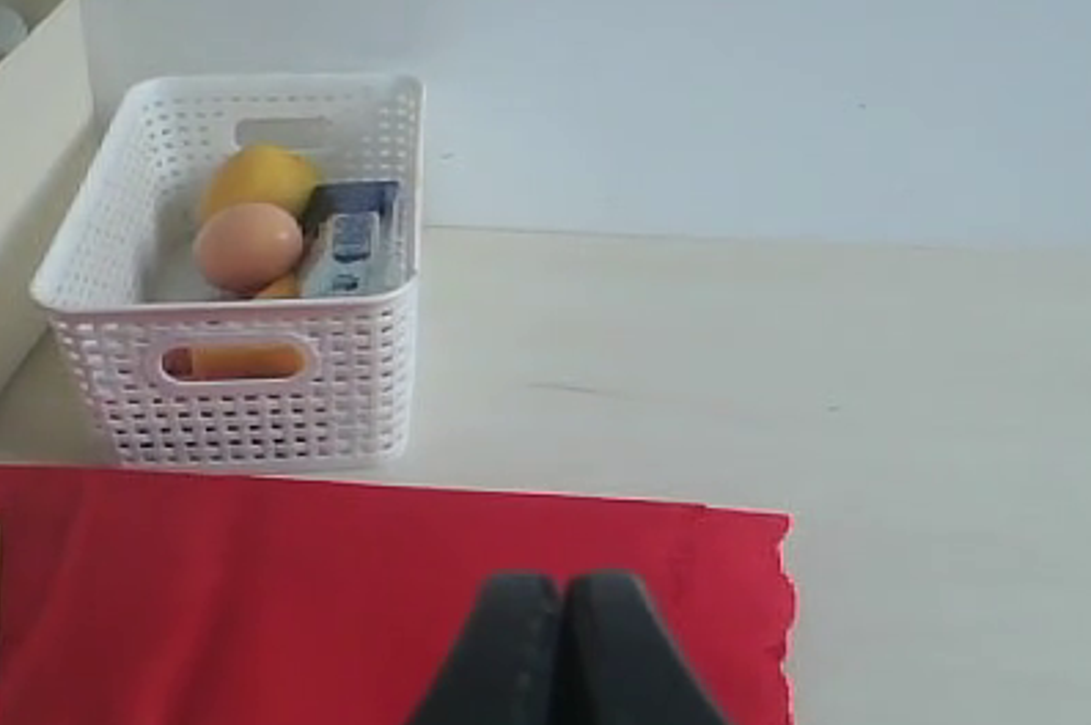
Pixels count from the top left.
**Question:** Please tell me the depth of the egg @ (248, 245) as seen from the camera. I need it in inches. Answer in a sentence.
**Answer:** Looking through the camera, the egg @ (248, 245) is about 25in away.

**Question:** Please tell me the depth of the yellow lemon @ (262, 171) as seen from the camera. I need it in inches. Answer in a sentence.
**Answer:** Looking through the camera, the yellow lemon @ (262, 171) is about 26in away.

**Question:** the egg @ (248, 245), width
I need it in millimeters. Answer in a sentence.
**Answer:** The estimated width of the egg @ (248, 245) is 51mm.

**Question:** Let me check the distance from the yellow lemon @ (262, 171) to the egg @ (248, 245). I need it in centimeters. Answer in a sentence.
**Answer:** In the real scene, the yellow lemon @ (262, 171) and the egg @ (248, 245) are separated by 6cm, point to point.

